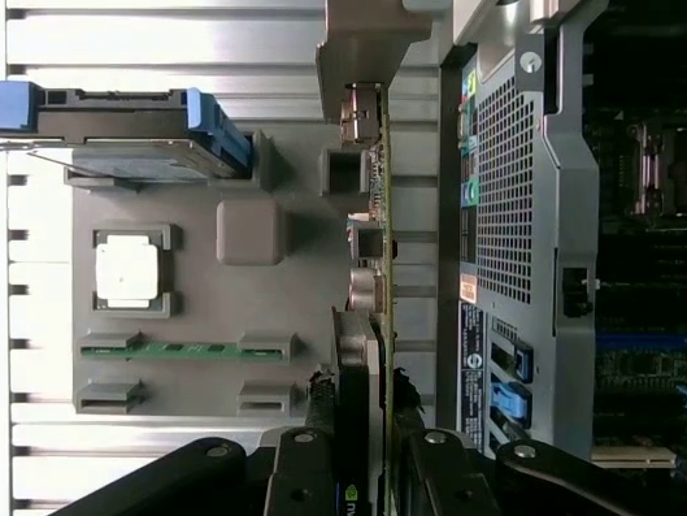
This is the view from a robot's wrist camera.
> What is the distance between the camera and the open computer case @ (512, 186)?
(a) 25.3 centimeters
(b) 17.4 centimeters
a
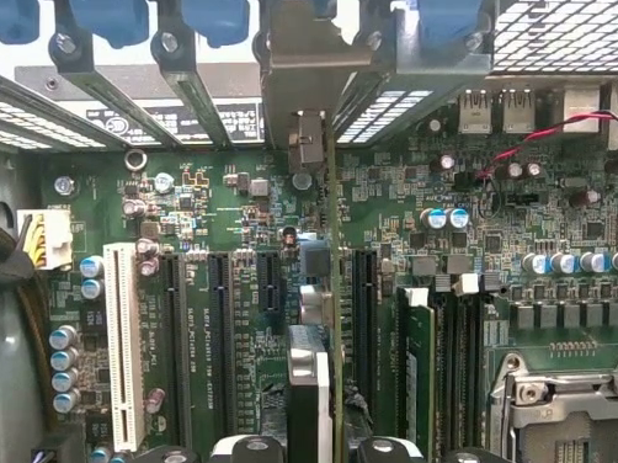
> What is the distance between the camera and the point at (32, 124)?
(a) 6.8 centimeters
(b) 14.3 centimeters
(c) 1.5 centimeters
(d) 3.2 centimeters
b
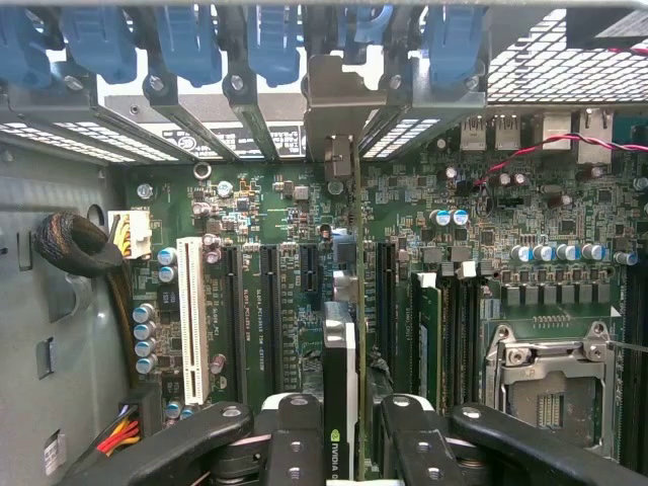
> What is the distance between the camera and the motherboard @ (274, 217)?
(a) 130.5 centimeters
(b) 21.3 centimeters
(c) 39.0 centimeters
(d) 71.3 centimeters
b
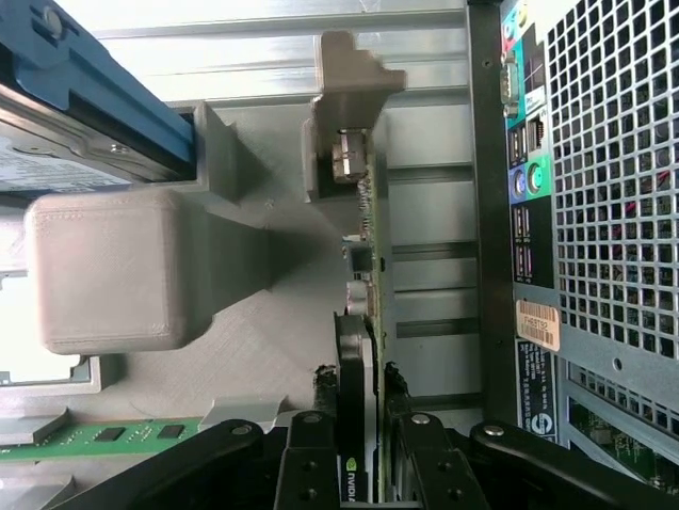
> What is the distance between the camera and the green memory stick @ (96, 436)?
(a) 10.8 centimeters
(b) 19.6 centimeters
b
